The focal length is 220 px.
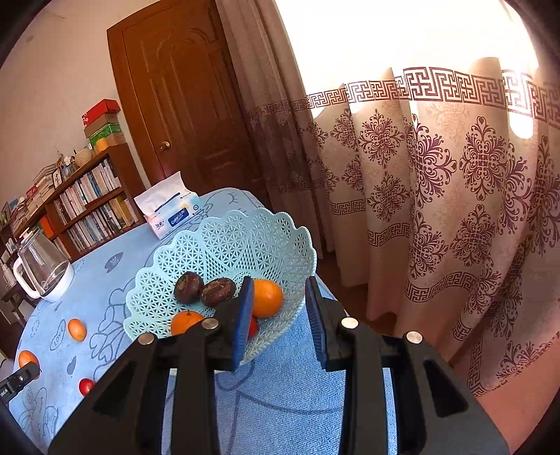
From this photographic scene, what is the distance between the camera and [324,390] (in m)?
0.12

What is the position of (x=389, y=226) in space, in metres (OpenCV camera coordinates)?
(0.322, -0.007, 0.562)

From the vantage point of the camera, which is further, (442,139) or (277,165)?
(277,165)

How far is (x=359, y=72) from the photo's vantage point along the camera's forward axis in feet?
1.19

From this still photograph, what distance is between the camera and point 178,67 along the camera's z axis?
96.6cm

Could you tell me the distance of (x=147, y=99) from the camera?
1014 millimetres

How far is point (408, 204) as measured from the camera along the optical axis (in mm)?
519

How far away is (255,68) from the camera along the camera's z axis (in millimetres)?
778

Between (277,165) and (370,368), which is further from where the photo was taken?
(277,165)

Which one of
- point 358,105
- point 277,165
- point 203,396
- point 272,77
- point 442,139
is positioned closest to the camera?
point 203,396

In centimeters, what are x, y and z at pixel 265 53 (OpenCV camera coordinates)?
(-5.8, -78.7, 72.5)

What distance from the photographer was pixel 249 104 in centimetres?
94.9

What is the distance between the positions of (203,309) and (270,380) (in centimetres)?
11.9

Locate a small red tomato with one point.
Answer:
(86, 386)

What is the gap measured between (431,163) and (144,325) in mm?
416

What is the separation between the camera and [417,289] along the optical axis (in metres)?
0.37

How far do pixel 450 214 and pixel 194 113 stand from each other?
1393 mm

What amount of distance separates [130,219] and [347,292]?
1.34 m
